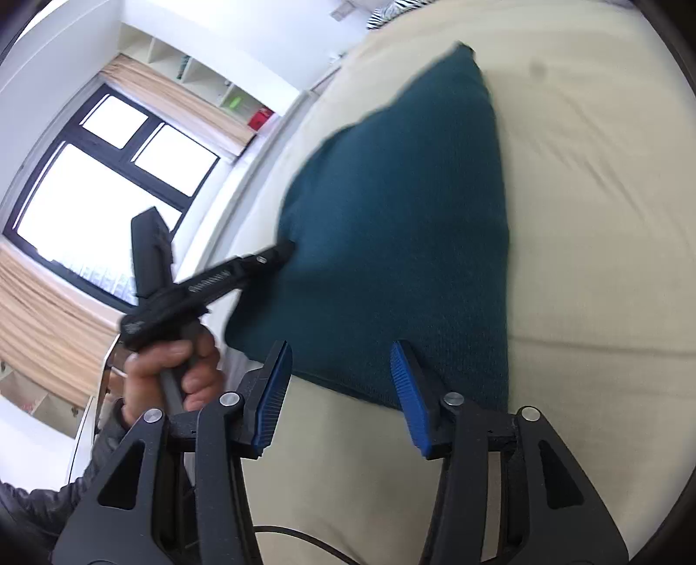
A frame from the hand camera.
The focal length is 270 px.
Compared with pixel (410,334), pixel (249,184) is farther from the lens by 116.3 cm.
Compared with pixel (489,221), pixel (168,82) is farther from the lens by 126.1 cm.
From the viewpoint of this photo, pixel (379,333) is 14.1 cm away.
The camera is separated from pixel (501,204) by 12.3 cm.
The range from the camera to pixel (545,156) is 11.4 cm.
